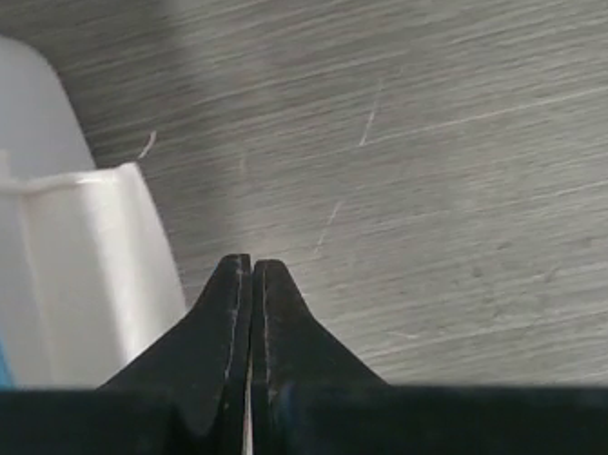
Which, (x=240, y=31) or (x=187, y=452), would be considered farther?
(x=240, y=31)

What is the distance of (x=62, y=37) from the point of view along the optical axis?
0.281 m

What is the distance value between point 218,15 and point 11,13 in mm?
85

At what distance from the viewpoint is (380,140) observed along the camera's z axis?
0.956ft

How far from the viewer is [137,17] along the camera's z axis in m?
0.279

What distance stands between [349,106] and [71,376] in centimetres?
16.1

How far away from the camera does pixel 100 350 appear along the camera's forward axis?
0.597 feet

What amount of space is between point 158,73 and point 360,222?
10.3cm

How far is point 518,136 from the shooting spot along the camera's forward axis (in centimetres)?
29.1

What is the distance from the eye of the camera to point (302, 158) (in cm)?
29.3

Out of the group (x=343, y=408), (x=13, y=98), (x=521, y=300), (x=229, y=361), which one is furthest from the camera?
(x=521, y=300)

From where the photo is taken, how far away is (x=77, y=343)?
177 millimetres

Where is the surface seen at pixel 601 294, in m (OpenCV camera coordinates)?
(0.124, 0.028, 0.307)

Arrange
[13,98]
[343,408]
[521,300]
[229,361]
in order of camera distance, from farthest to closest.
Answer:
[521,300]
[13,98]
[229,361]
[343,408]

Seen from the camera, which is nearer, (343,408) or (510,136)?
(343,408)

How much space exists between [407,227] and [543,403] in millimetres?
267

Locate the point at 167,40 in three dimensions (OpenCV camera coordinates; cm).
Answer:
(-5.5, -7.5, 28.2)

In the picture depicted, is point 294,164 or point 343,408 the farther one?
point 294,164

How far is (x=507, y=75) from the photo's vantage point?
0.286 meters

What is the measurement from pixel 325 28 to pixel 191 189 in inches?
3.37

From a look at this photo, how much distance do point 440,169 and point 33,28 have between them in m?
0.176

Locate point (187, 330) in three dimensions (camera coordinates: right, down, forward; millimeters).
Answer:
(-16, 14, 100)

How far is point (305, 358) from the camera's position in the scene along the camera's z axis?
9.1cm
